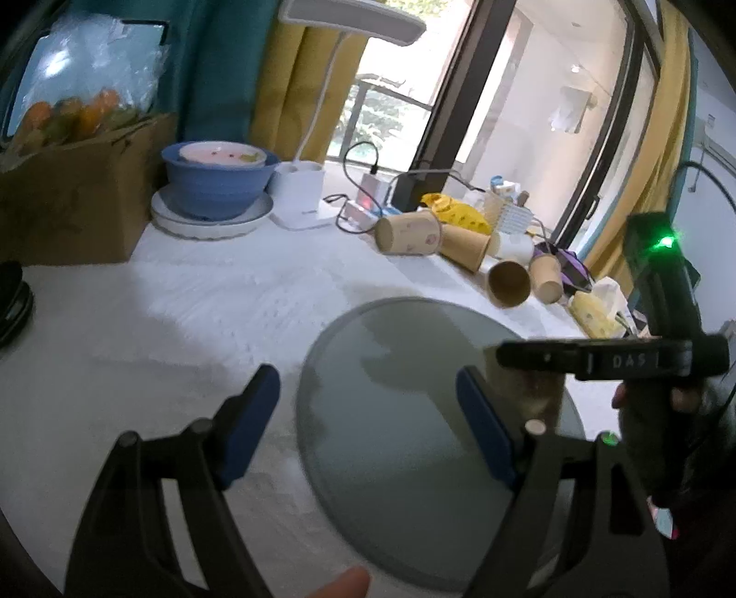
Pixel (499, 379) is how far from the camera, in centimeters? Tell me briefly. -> Relative to the camera, pixel (499, 379) sits at a depth of 17.1cm.
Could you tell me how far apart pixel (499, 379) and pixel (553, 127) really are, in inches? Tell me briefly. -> The direct distance between pixel (499, 379) and pixel (553, 127) works out to 85.9in.
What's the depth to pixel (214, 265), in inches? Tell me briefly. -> The z-distance from the camera to pixel (214, 265) is 10.3in.
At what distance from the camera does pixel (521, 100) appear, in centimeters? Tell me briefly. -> The range from the camera to pixel (521, 100) is 169.7cm.
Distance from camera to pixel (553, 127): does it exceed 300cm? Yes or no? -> no
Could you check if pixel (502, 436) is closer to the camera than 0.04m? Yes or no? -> no
